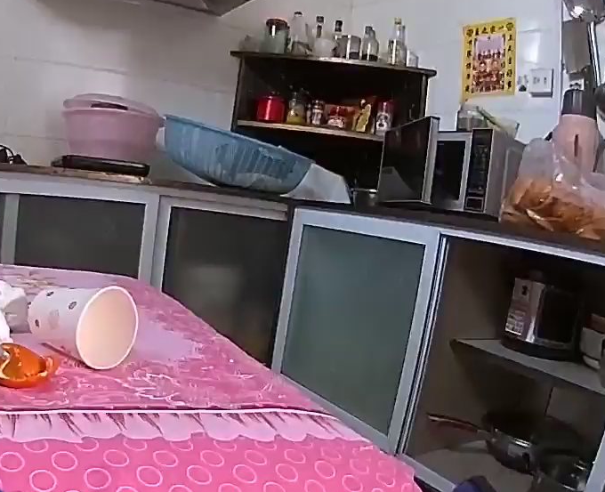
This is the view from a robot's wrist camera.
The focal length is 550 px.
**Which object, the spot at pixel (460,467) or the spot at pixel (125,10), has more distance to the camera? Reply in plain English.**
It's the spot at pixel (125,10).

**Which object, the spot at pixel (560,322) or the spot at pixel (321,68), has more distance to the camera? Reply in plain English.**
It's the spot at pixel (321,68).

**Which object, the spot at pixel (178,46) or the spot at pixel (568,36), has more distance to the camera? Reply in plain English.**
It's the spot at pixel (178,46).

**Compute the depth of the spot at pixel (251,79) in camera coordinates. Reply in plain English.**
Roughly 2.2 m from the viewpoint.

**Tell me the distance between the spot at pixel (125,10) and the spot at pixel (251,79). Reply in plain English.**
0.6 m or so.

